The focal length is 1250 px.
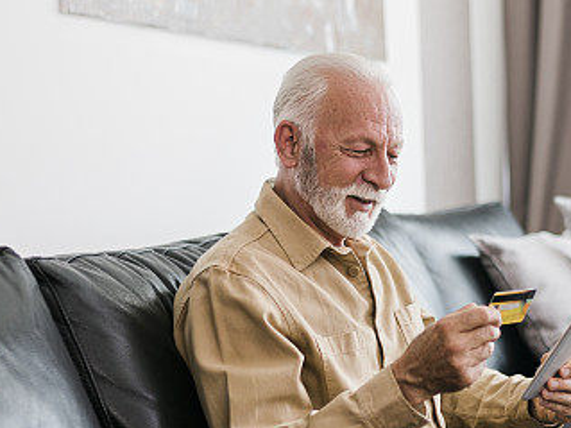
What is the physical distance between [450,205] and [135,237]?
1.91 m

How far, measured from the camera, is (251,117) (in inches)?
115

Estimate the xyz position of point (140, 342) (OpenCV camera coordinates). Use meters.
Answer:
(-0.20, 0.18, 1.75)

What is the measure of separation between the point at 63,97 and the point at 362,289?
72 centimetres

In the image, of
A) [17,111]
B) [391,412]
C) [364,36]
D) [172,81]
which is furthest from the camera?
[364,36]

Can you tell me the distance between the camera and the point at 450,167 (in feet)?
14.0

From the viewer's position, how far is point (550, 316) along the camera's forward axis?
9.51ft

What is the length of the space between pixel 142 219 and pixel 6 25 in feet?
1.77

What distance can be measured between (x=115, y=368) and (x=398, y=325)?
0.51m

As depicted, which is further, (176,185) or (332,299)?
(176,185)

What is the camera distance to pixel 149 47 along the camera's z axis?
2554 mm

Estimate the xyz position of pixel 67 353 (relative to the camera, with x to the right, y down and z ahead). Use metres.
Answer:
(-0.28, 0.18, 1.68)

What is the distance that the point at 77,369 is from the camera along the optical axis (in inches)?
66.7

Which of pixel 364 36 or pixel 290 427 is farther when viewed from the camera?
pixel 364 36

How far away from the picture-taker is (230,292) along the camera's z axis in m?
1.71

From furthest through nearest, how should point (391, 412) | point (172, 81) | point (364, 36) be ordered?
point (364, 36), point (172, 81), point (391, 412)

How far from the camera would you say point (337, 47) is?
10.7 feet

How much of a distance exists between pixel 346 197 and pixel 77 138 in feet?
2.15

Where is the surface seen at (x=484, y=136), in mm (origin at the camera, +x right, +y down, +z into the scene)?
(745, -289, 4640)

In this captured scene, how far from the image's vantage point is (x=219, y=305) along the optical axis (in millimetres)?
1714

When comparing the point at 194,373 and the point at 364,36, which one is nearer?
the point at 194,373

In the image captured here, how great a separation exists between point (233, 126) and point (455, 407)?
105 centimetres

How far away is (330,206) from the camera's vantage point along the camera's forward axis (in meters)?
1.93
